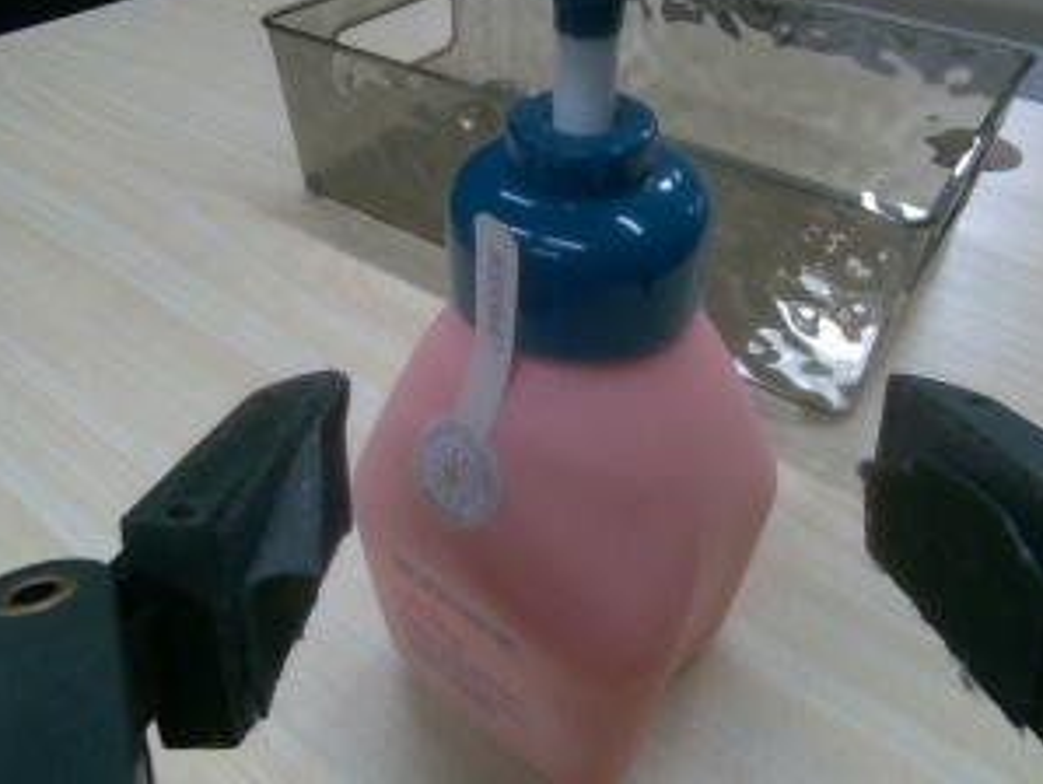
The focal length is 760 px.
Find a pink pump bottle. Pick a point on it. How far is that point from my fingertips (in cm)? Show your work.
Where the fingertips would meet: pixel (598, 408), depth ~ 11.2 cm
Pink pump bottle: pixel (568, 467), depth ~ 11.1 cm
Ahead = object depth - fingertip depth = 11.1 - 11.2 = -0.1 cm
Right of the fingertips ~ -0.4 cm
Down from the fingertips ~ 0.9 cm
Straight-line distance = sqrt(ahead**2 + right**2 + down**2) = sqrt((-0.1)**2 + (-0.4)**2 + 0.9**2) = 1.0 cm
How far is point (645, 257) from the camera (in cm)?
9.8
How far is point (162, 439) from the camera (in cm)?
24.5
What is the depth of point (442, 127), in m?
0.273
